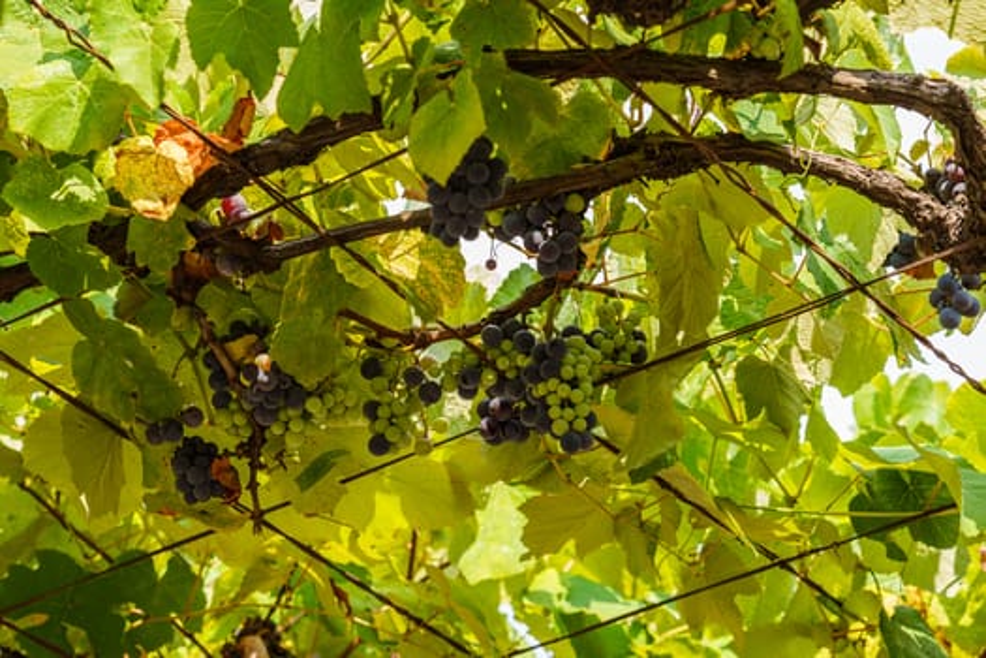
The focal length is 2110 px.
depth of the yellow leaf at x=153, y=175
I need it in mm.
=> 1716
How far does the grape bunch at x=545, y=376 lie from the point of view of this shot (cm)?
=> 182.0
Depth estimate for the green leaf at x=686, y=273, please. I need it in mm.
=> 1854
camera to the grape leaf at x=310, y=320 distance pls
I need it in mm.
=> 1814
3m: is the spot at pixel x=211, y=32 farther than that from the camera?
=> nope
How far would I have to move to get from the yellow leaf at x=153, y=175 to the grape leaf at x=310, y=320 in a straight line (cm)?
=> 19.5
